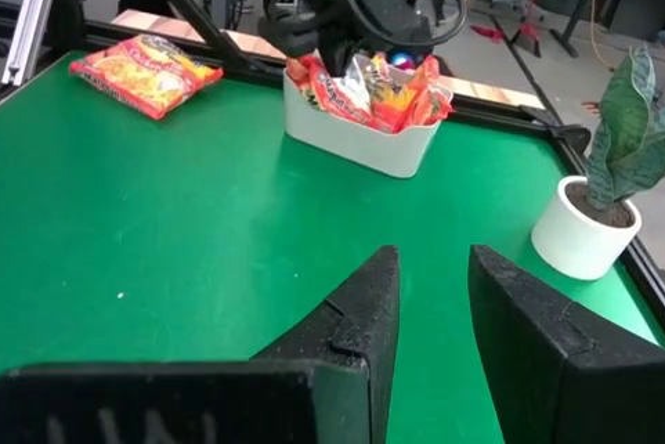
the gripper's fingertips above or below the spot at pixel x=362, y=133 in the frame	below
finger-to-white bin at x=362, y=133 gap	17.4 inches
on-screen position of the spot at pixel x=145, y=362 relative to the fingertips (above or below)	below
